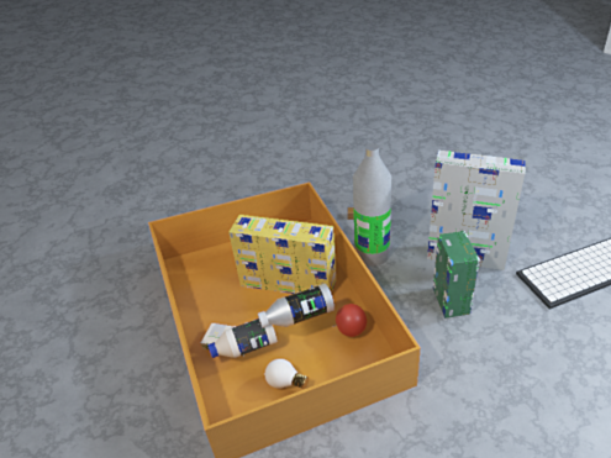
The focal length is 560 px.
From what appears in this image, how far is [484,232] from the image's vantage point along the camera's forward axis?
1.275 m

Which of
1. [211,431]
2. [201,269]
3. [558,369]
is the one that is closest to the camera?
[211,431]

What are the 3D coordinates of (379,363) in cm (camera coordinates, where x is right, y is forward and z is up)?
(13.4, 100.0, -24.4)

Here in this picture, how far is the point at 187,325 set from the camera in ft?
4.183

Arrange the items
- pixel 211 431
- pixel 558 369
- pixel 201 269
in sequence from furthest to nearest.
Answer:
1. pixel 201 269
2. pixel 558 369
3. pixel 211 431

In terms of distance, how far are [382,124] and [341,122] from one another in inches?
5.51

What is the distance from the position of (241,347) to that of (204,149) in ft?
2.935

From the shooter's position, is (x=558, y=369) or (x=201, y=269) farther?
(x=201, y=269)

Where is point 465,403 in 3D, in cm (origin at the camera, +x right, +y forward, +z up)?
(31.1, 105.1, -34.0)

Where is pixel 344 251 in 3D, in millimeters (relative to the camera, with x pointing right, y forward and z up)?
(93, 1309, -51)

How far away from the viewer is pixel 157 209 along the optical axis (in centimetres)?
162.7

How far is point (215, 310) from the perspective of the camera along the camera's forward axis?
130.2cm

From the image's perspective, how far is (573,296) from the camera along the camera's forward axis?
48.07 inches

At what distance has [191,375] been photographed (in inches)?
40.20

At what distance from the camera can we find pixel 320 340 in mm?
1206

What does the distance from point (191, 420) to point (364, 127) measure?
1163 millimetres

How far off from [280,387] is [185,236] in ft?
1.656

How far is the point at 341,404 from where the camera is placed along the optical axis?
103.3 centimetres

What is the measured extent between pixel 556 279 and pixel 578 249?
0.452 ft

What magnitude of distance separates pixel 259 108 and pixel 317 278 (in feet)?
3.222

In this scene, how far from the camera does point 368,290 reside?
1216 mm

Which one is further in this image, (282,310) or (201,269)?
(201,269)
